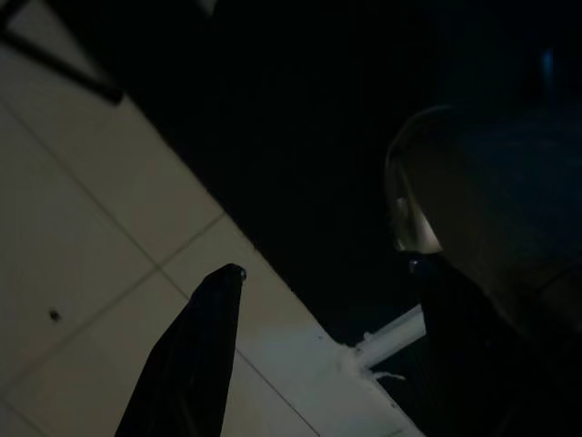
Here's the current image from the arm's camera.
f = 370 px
Q1. Give the 3D distance separating the surface at [50, 363] and the surface at [25, 351].
(A) 0.208 m (B) 0.057 m (C) 0.109 m
A1. (B)

Q2. Give the 3D distance separating the surface at [308, 325] and the surface at [253, 264].
(A) 0.173 m (B) 0.085 m
A2. (A)

Q3. Give the 3D distance separating the surface at [156, 265] and the surface at [314, 311].
(A) 0.635 m (B) 0.308 m
A3. (B)

Q4. quick q: the surface at [50, 363] farther from cam than the surface at [314, 311]?
(A) Yes (B) No
A4. (A)

Q5. Depth of the surface at [156, 265] from the viewer?
(A) 0.695 m (B) 0.423 m (C) 0.156 m (D) 0.257 m
A5. (A)

Q6. Give the depth of the surface at [308, 325] relative to the camera.
(A) 0.225 m (B) 0.723 m (C) 0.404 m
A6. (B)

Q7. how far away is the surface at [195, 208] from the camera in this shot
(A) 0.359 m (B) 0.638 m
A7. (B)

